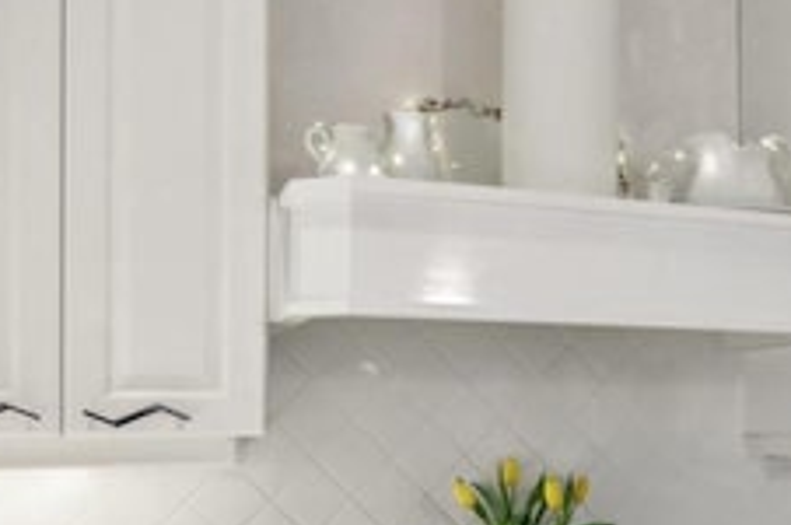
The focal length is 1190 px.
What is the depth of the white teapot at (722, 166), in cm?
218.4
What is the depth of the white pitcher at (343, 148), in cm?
196.9
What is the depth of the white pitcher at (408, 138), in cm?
202.0
